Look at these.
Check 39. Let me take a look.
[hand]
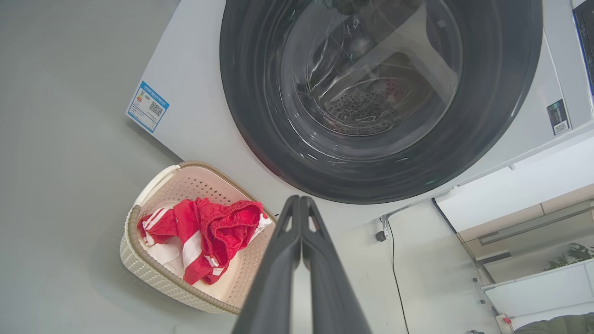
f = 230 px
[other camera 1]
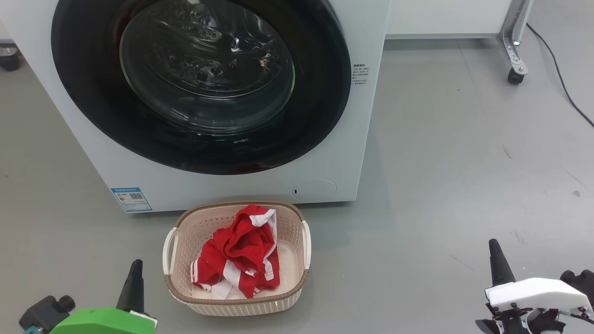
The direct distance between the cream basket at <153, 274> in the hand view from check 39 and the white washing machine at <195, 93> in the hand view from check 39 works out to 315 mm.
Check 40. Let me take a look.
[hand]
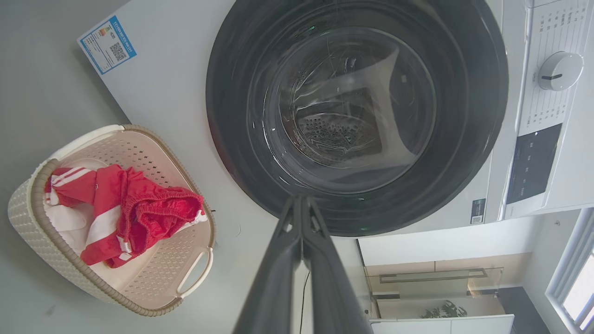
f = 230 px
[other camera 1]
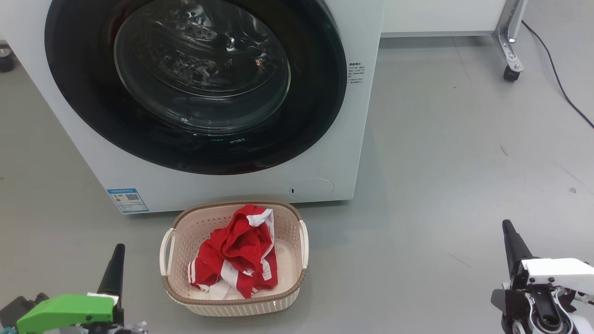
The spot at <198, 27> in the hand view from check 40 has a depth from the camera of 340 mm.
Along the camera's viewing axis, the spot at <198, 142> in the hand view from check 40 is 448 mm out.
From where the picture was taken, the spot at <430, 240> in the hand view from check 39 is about 2081 mm away.
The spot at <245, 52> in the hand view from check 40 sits 339 mm from the camera.
